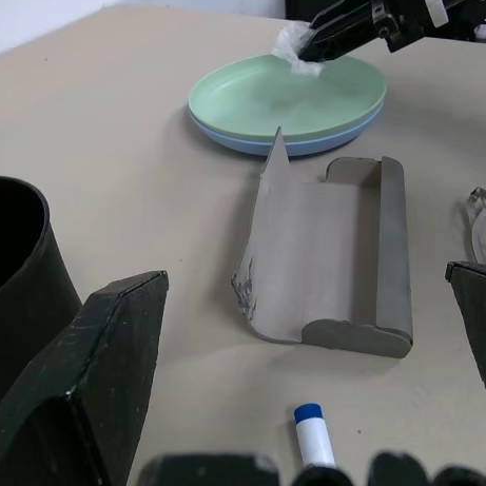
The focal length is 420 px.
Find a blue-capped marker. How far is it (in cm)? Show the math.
Position in the image: (310, 423)
Edges: (299, 440), (326, 434)
Size in the image = sqrt((326 - 299)**2 + (440 - 434)**2) = 28 px
Real size ~ 1.3 cm
Distance = focal length * real size / size in the image = 420 * 1.3 / 28 = 19.5 cm
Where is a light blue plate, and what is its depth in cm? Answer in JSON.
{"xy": [305, 148], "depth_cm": 35.6}
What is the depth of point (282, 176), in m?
0.307
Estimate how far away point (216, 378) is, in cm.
22.9
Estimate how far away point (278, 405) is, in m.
0.216
